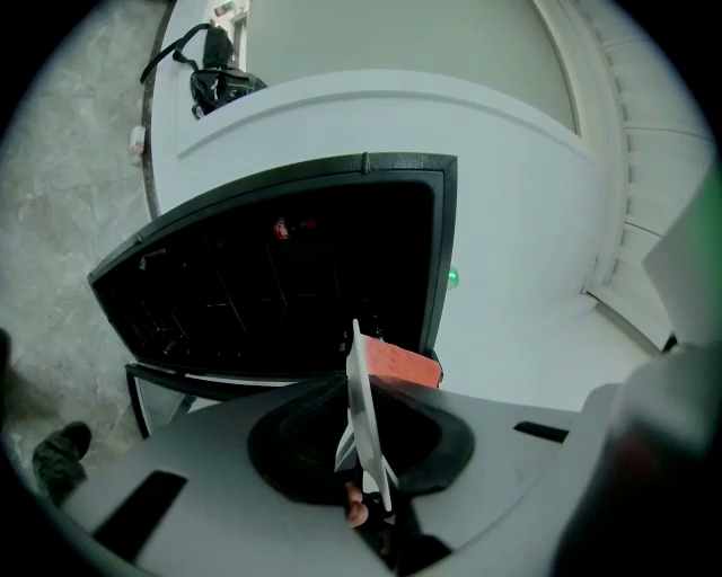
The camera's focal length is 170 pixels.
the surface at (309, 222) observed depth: 37 centimetres
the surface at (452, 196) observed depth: 18 centimetres
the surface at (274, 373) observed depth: 32 centimetres
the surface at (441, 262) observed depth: 22 centimetres
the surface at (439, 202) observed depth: 18 centimetres
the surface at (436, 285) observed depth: 24 centimetres
